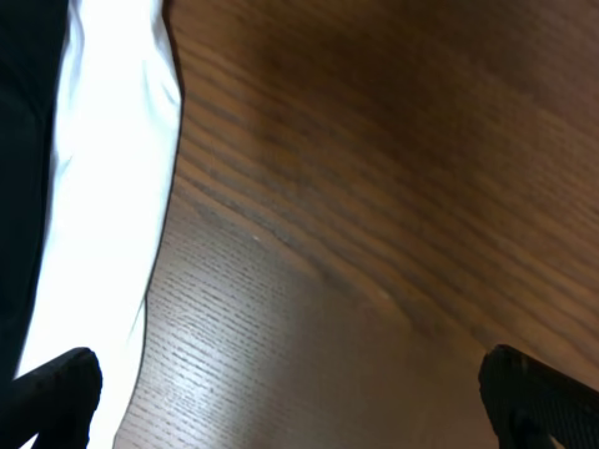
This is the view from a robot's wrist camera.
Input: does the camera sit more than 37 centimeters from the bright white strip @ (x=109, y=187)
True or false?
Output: false
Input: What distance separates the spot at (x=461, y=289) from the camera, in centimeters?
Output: 23.4 centimeters
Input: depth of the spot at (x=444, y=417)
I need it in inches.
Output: 9.7 inches
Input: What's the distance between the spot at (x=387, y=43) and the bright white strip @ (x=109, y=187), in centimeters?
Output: 16.5 centimeters
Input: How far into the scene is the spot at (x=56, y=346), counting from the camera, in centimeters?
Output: 22.3 centimeters
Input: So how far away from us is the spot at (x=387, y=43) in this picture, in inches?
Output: 8.4 inches
